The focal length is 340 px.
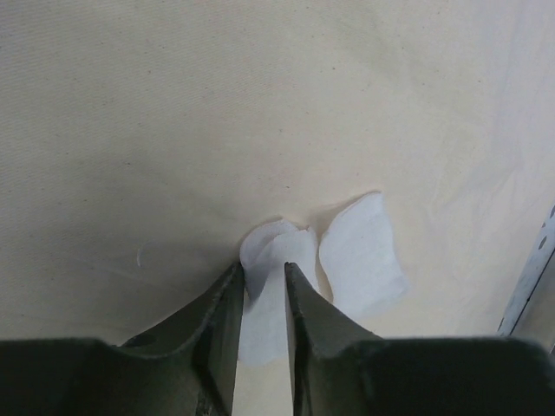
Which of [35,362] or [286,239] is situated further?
[286,239]

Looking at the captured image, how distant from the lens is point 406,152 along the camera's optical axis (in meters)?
0.18

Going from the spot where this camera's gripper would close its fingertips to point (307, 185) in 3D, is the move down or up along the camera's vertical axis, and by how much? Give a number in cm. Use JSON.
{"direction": "up", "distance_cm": 3.6}

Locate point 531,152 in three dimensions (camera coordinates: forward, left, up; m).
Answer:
(0.275, -0.204, 0.048)

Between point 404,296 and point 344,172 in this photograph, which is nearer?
point 344,172

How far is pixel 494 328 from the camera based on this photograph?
0.39m

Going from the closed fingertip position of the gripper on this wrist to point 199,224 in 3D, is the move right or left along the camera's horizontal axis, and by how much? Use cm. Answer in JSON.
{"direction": "left", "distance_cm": 2.4}

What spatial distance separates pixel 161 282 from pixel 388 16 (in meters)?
0.15

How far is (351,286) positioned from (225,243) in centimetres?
9.2

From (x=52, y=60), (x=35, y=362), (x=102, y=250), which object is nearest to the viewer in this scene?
(x=35, y=362)

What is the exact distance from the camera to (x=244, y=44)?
0.12 m

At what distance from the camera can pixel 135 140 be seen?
0.11 metres

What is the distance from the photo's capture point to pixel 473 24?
0.18 metres

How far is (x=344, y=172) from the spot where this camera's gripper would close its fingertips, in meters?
0.06

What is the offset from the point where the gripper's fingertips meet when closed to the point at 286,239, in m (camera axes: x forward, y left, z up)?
(0.009, -0.010, 0.011)

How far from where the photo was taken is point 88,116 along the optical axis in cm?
9.7

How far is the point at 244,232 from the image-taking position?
14.3 centimetres

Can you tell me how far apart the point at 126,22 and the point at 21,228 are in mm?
67

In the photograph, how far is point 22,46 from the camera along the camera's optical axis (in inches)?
3.33

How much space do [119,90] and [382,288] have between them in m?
0.18

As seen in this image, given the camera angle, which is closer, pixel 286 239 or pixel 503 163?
pixel 286 239

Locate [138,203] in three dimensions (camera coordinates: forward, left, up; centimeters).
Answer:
(11.4, 4.9, 0.3)

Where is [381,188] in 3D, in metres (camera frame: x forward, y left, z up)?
(0.183, -0.053, 0.012)

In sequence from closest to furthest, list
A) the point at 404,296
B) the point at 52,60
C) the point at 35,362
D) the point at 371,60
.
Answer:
1. the point at 35,362
2. the point at 52,60
3. the point at 371,60
4. the point at 404,296

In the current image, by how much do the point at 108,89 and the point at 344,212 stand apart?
117 mm

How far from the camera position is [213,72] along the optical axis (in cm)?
11.3

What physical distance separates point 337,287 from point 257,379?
66mm
